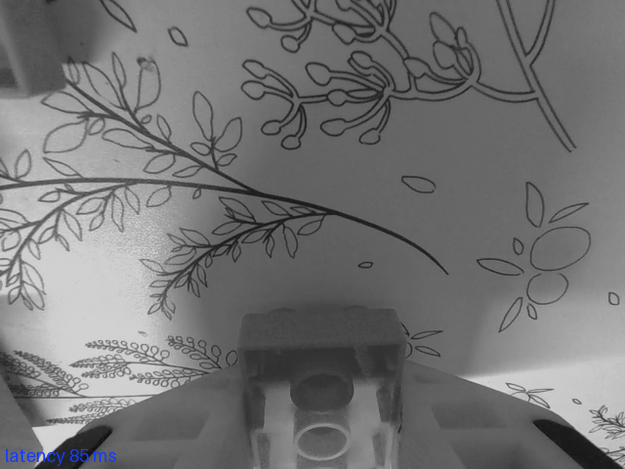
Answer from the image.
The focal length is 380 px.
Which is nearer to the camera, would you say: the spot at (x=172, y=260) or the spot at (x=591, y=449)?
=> The spot at (x=591, y=449)
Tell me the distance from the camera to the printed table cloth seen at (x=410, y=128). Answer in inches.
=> About 2.6 inches
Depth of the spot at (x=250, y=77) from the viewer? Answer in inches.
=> About 2.4 inches
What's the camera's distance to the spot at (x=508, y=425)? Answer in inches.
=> About 2.4 inches
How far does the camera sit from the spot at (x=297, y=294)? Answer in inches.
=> About 3.2 inches
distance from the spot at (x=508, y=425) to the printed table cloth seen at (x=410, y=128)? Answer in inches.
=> About 2.1 inches
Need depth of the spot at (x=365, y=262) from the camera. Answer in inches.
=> About 3.1 inches
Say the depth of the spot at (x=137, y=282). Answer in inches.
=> About 3.1 inches
